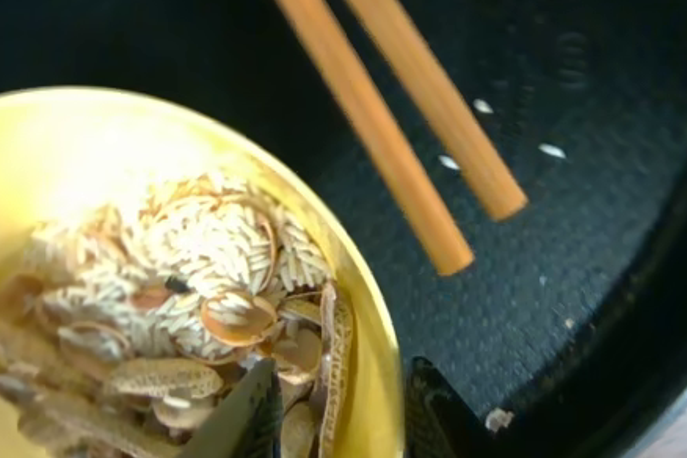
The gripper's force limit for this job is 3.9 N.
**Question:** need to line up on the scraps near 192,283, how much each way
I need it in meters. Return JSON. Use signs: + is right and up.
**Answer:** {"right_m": -0.037, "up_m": 0.001}

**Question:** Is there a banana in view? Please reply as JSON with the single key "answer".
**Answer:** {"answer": "no"}

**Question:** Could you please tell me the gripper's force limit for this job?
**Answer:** It is 3.9 N.

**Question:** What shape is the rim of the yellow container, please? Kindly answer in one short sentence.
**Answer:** The rim of the yellow container is round.

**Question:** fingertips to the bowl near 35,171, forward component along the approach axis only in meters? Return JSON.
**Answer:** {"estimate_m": 0.037}

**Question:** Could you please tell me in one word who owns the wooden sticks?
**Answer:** Unknown

